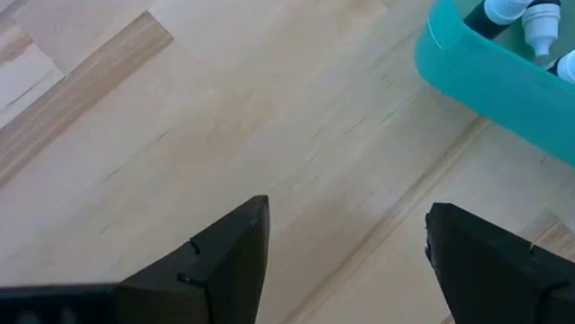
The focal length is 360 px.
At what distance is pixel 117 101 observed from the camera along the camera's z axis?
191mm

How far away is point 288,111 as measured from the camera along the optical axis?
0.615ft

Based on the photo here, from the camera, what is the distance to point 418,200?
7.11 inches

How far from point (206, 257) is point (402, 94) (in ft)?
0.49

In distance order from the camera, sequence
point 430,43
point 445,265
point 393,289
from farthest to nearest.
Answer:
point 393,289 > point 430,43 > point 445,265

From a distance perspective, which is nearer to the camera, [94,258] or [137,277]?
[137,277]

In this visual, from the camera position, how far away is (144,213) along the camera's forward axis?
185 millimetres

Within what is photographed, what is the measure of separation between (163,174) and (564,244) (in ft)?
0.68

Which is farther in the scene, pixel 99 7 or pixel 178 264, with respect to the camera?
pixel 99 7

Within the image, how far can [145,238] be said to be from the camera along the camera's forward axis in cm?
18.3

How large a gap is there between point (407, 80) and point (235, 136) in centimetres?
9.5

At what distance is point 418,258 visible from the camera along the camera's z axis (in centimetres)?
17.8

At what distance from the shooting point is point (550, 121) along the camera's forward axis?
0.15 metres

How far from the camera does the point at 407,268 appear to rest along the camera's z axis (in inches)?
6.99

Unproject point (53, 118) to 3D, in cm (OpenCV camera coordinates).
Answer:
(-11.7, -2.2, 19.1)

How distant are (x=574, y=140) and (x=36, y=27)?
0.885ft

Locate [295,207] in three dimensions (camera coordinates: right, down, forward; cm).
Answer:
(0.4, 2.3, 18.2)

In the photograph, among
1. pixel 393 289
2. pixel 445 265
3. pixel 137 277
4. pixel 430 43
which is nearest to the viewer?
pixel 137 277

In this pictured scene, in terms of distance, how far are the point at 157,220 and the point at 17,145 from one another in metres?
0.08

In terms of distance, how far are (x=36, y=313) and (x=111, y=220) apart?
160 mm

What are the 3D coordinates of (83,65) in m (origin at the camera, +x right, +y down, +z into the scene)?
(-0.104, -0.050, 0.193)

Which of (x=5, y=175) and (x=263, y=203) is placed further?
(x=5, y=175)

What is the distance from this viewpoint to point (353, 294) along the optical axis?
177 mm
